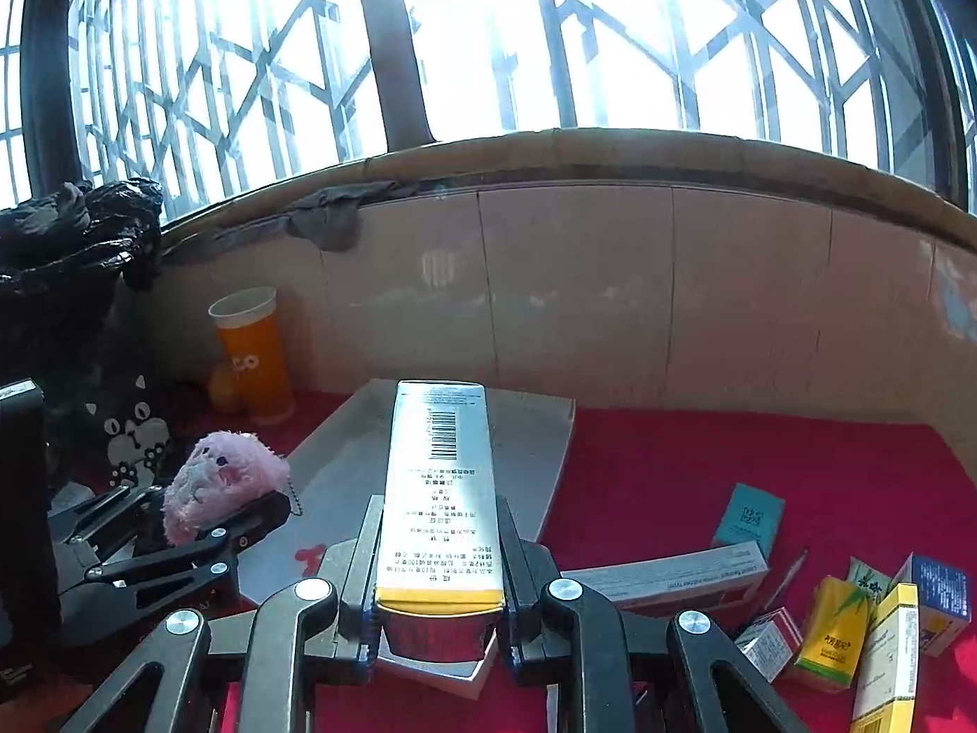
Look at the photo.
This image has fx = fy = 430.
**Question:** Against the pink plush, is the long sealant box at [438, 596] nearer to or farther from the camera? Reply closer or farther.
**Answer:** Closer.

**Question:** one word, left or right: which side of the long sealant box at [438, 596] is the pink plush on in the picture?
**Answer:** Left.

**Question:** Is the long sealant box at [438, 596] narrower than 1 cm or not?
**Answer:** No.

